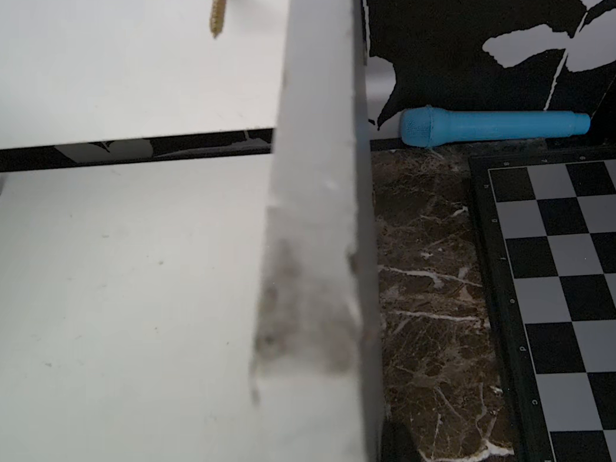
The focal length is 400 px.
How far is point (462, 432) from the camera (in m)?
0.35
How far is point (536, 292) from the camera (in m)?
0.36
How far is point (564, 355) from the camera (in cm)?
33.1
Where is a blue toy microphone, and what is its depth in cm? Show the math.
Position in the image: (430, 125)
Endpoints: (400, 126), (589, 126)
Apparent size = 589 - 400 = 189 px
Physical size ≈ 23.1 cm
Depth = focal length * physical size / apparent size = 400 * 23.1 / 189 = 48.9 cm
